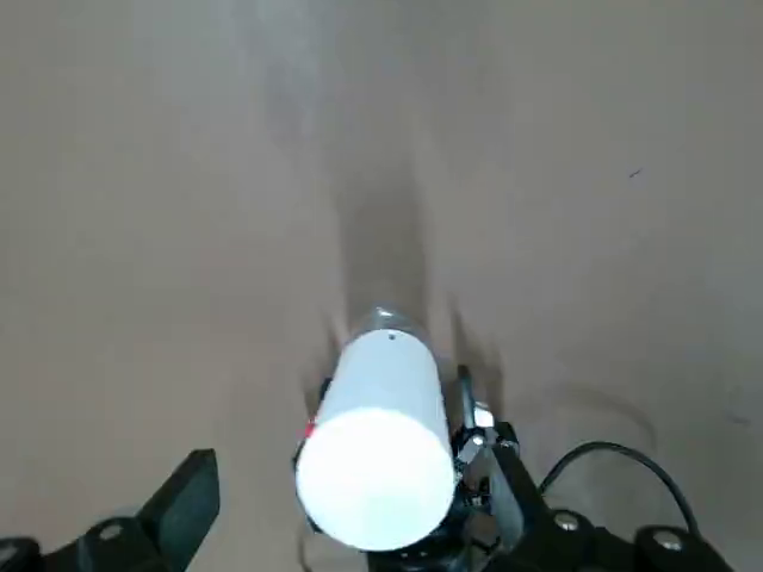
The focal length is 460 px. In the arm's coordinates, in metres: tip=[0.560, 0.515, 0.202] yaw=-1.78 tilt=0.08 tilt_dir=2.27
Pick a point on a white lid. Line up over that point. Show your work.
White lid: pixel (378, 454)
Where the gripper would land: (359, 440)
Offset right in the picture ≈ 0.007 m
Offset up in the picture ≈ -0.005 m
Picture right, in the arm's axes = (cos(yaw), sin(yaw)) = (cos(-1.78), sin(-1.78)) = (-0.208, -0.978)
Picture up, in the arm's axes = (-sin(yaw), cos(yaw)) = (0.978, -0.208)
Move = offset right · picture right + offset up · picture up = 0.007 · (-0.208, -0.978) + (-0.005) · (0.978, -0.208) = (-0.006, -0.006) m
New position = tip + move = (0.560, 0.515) + (-0.006, -0.006) = (0.554, 0.509) m
Distance to move = √((-0.006)² + (-0.006)²) = 0.008 m
Lined up before the move (within 0.02 m)? 0.008 < 0.02, so yes
